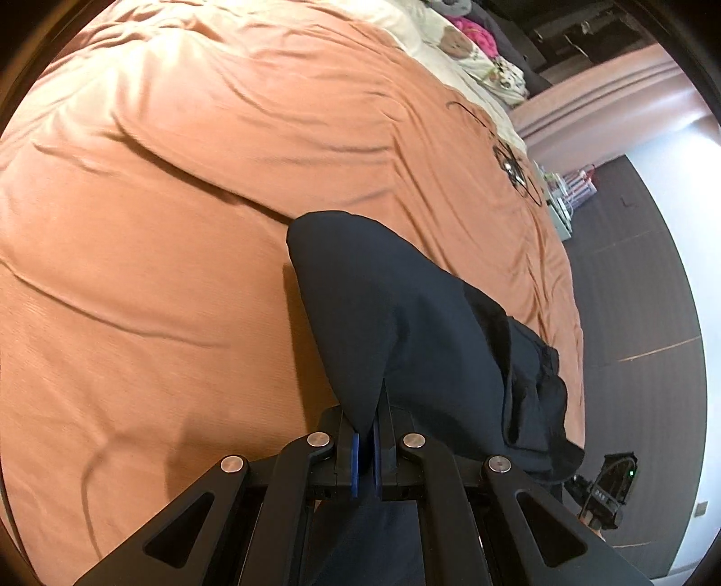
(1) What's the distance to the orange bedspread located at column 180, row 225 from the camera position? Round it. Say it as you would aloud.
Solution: Fifteen centimetres
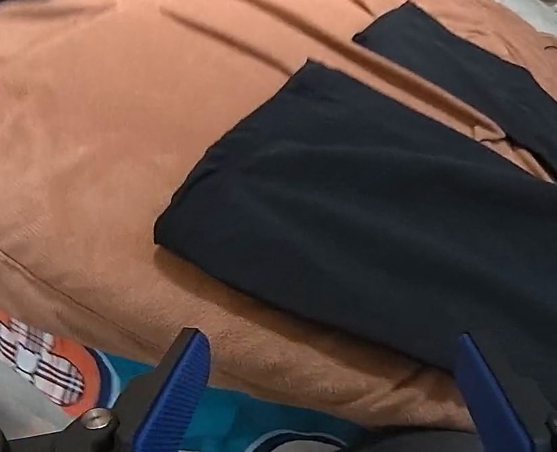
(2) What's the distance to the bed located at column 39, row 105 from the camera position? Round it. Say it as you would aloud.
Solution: Twenty-two centimetres
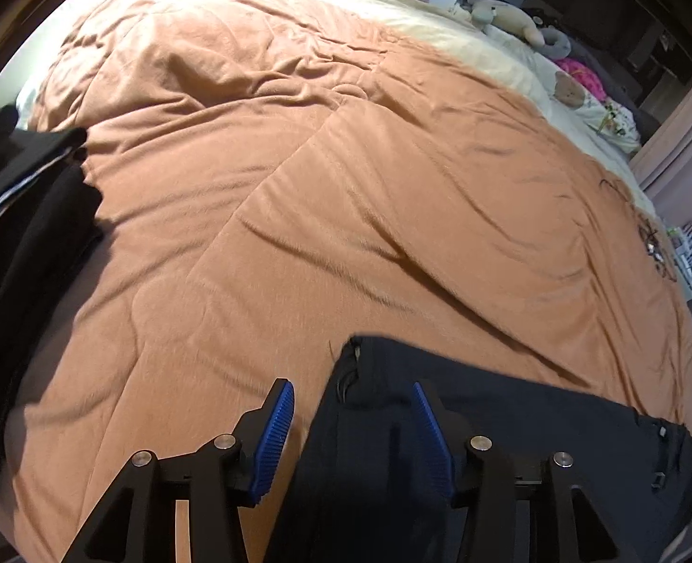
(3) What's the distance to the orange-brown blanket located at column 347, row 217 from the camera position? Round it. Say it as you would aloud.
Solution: Twenty-three centimetres
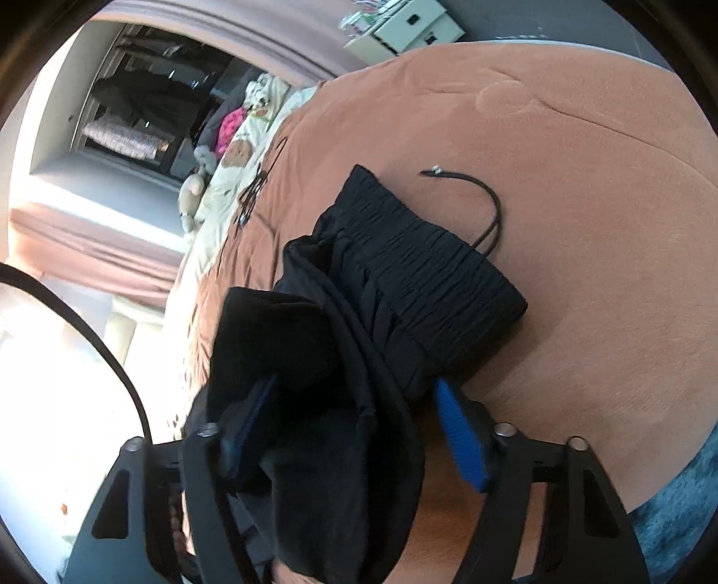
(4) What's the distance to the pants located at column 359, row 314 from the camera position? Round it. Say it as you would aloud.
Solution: Fourteen centimetres
